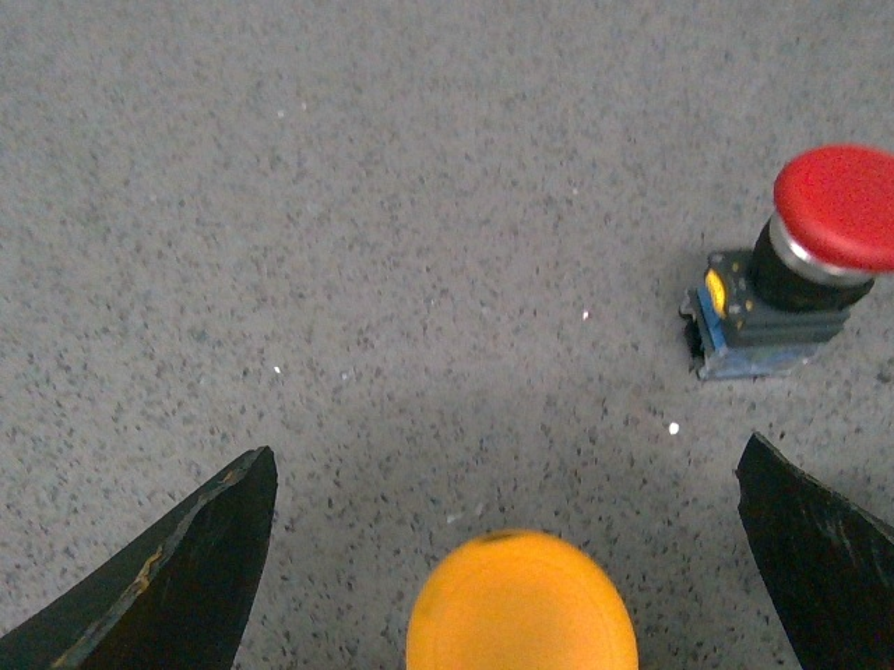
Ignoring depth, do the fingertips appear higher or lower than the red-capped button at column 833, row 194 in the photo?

Lower.

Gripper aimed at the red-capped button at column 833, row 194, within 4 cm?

No.

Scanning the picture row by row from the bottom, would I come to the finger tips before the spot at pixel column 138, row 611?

No.

